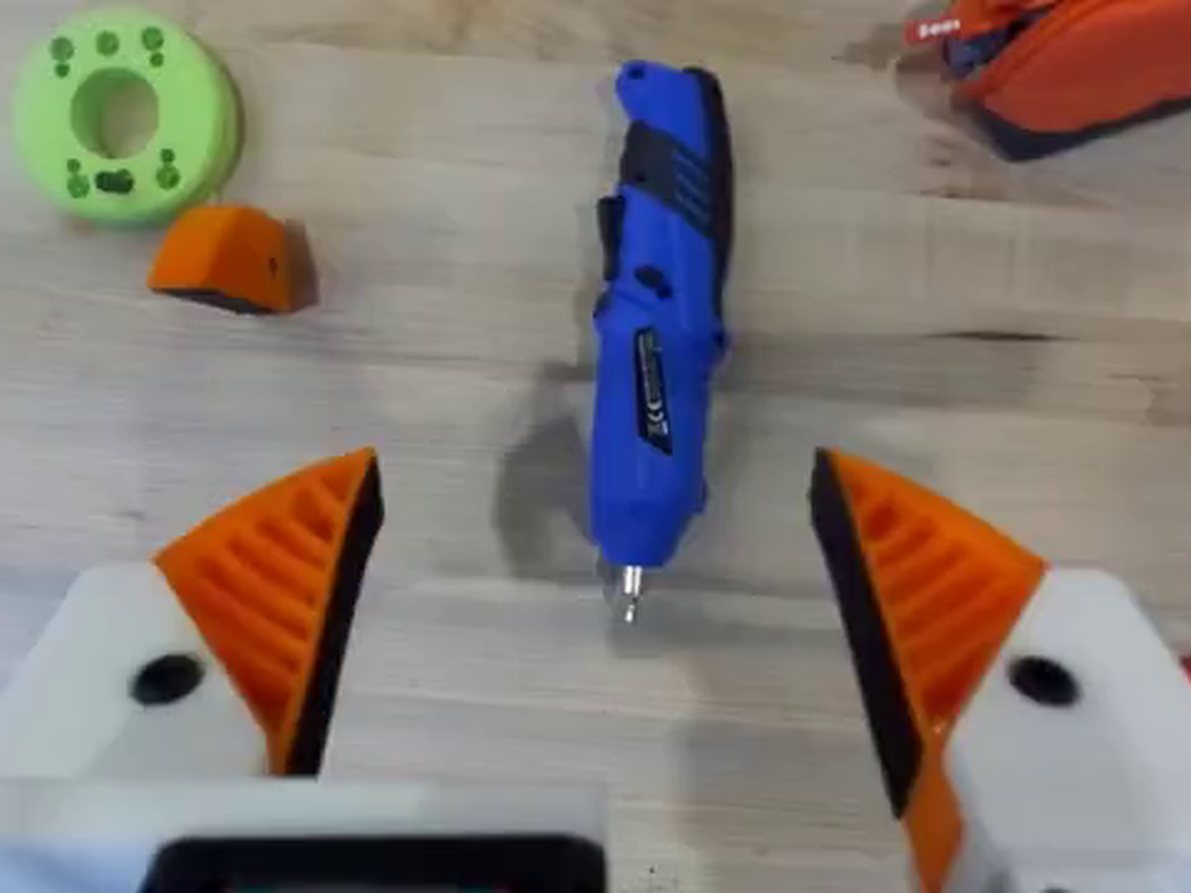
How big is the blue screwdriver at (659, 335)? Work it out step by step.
True span ≈ 19.9 cm
Opposite edges: (649, 567), (672, 67)
Span in pixels = sqrt((672 - 649)^2 + (567 - 67)^2) = 501 px
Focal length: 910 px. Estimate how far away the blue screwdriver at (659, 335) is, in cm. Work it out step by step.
Depth = focal length * true span / span in pixels = 910 * 19.9 / 501 = 36.1 cm
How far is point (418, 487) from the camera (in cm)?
40.0
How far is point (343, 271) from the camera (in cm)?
39.7
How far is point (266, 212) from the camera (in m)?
0.396
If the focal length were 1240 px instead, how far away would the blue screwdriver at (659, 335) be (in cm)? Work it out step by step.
Depth = focal length * true span / span in pixels = 1240 * 19.9 / 501 = 49.3 cm
